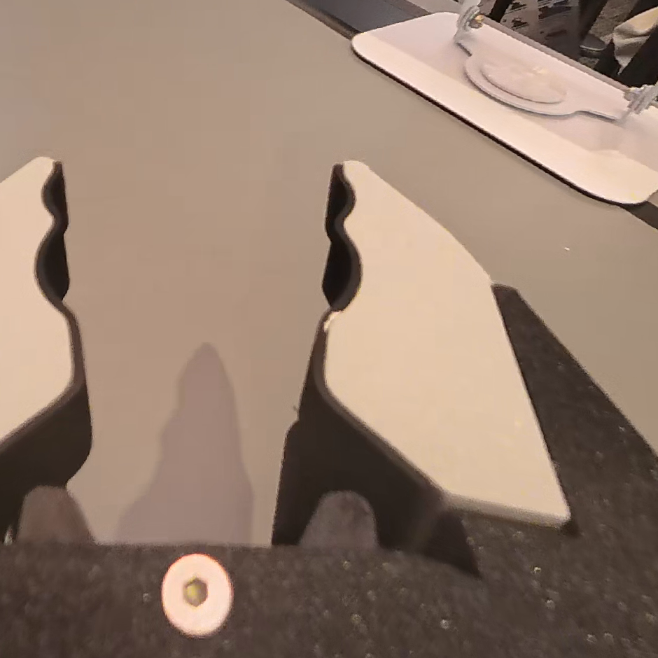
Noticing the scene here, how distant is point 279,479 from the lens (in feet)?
0.679

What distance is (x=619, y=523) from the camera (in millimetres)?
73

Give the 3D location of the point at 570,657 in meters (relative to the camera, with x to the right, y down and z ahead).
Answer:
(0.018, 0.025, 0.059)

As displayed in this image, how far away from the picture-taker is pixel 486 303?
95 mm

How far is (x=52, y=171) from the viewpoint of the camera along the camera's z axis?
0.103 meters

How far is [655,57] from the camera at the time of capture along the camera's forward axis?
1.010m

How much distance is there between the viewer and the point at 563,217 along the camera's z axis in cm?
35.4

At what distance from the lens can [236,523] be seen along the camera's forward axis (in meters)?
0.194

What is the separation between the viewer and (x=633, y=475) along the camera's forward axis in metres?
0.078

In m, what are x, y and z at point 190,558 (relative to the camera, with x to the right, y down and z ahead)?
(-0.014, 0.020, 0.056)

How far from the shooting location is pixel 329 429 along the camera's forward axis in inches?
3.02
